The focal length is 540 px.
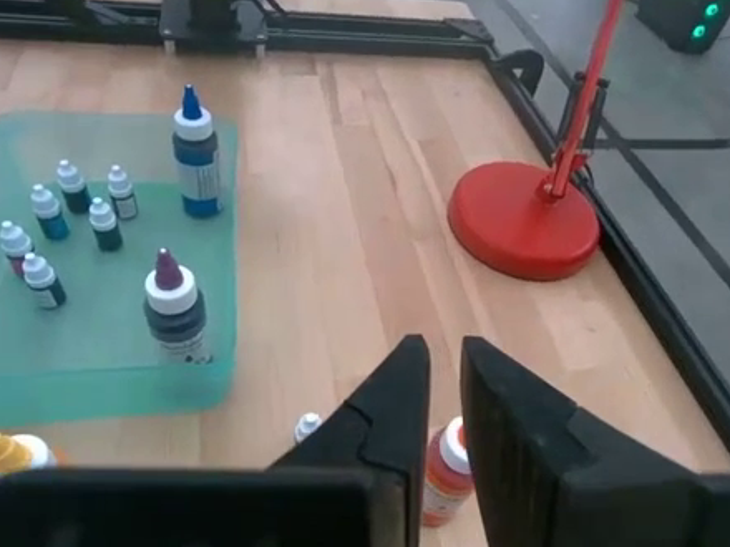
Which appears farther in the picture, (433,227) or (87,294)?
(433,227)

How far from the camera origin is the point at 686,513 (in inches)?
1.36

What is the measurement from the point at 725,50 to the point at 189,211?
4179 millimetres

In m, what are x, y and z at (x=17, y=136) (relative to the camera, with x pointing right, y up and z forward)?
(-0.280, 0.110, 0.449)

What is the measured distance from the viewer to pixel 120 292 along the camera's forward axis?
0.420 metres

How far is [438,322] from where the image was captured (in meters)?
0.439

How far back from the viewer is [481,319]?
1.470 ft

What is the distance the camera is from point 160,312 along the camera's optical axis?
0.313 meters

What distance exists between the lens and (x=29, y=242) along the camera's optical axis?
409mm

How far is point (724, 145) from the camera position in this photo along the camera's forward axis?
2630mm

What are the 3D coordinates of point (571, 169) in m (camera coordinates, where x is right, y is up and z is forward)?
(0.187, 0.094, 0.482)

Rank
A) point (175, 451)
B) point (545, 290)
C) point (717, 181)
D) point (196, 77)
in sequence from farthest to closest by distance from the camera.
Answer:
point (717, 181) > point (196, 77) > point (545, 290) > point (175, 451)

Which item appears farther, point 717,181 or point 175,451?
point 717,181

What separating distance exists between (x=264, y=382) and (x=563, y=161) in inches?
12.59

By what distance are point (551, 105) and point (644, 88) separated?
2686 mm

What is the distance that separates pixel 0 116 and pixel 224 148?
0.170m

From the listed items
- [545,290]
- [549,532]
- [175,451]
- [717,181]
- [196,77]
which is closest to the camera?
[549,532]

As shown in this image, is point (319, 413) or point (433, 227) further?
point (433, 227)

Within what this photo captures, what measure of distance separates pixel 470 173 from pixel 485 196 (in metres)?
0.037

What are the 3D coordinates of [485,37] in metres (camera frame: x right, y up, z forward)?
(0.174, 0.341, 0.775)

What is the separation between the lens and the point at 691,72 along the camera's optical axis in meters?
3.170

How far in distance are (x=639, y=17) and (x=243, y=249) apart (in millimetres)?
4018

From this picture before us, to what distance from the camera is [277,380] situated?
386 mm
